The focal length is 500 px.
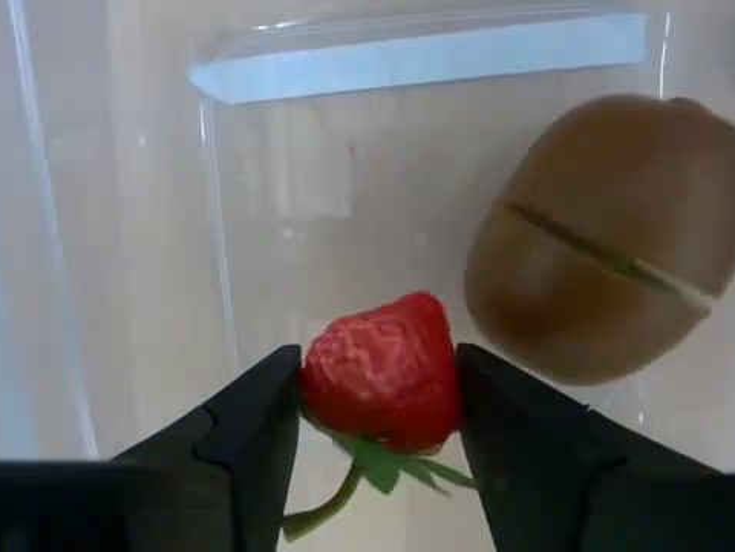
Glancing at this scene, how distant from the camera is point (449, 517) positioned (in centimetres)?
16.8

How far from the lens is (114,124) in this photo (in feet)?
0.486

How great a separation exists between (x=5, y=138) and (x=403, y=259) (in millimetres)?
136

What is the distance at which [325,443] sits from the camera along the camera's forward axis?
16.5 centimetres

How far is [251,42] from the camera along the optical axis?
0.140 meters

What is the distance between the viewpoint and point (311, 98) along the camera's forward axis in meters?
0.142

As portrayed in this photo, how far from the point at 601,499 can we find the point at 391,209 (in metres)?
0.103

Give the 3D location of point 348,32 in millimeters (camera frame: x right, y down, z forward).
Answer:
(-6, -67, 138)

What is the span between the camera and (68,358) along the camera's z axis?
0.555ft

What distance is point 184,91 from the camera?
0.145 m

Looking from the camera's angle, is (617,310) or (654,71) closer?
(617,310)

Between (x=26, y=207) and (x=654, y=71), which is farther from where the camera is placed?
(x=26, y=207)

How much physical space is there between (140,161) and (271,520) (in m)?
0.122

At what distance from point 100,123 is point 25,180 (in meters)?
0.035

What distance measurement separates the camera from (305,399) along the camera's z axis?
0.094 metres

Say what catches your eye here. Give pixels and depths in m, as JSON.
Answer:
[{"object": "red strawberry", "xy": [382, 373], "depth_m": 0.092}]

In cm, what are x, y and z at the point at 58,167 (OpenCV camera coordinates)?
(-10.1, -3.5, 15.5)

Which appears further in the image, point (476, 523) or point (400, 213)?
point (476, 523)
